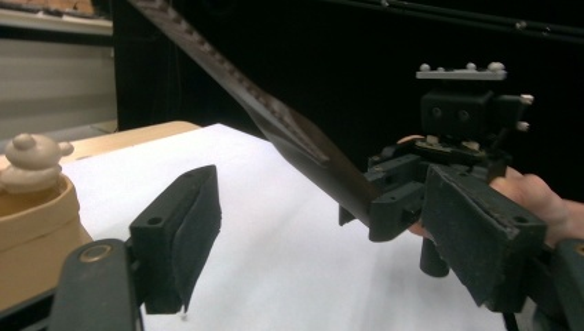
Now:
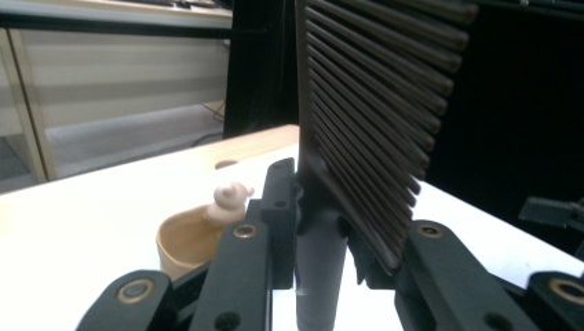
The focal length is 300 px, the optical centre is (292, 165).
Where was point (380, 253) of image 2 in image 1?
on the gripper
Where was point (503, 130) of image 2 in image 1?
[387, 114]
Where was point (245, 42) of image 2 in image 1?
[131, 48]
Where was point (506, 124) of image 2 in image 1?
[388, 108]
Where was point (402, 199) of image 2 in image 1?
on the gripper
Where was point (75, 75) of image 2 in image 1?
out of view
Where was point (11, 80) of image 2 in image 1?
out of view
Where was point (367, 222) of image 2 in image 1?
on the gripper
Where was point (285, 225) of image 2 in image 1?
on the gripper
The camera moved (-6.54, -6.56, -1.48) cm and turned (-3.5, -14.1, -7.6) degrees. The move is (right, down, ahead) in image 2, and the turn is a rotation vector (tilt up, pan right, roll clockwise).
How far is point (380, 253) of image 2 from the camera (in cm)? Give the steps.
Match in image 1: it moves with the camera, so can't triangulate
Depth by eye: about 6.7 cm
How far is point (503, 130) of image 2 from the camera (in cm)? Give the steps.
Match in image 1: (387, 114)
Lens distortion: small
Without the rotation = (387, 114) rotated by (3.5, 14.1, 7.6) degrees = (487, 108)
Parallax in y = 108 - 130 = -22 px
Pixels from centre = 108 - 165 = -57 px
Depth = (focal length * move down - pixels from centre * move ahead) / parallax = (300 * (-6.56) - (-57) * (-1.48)) / (-22) = (-1968 - 84.36) / (-22) = -2052.36 / (-22) = 93.3 cm
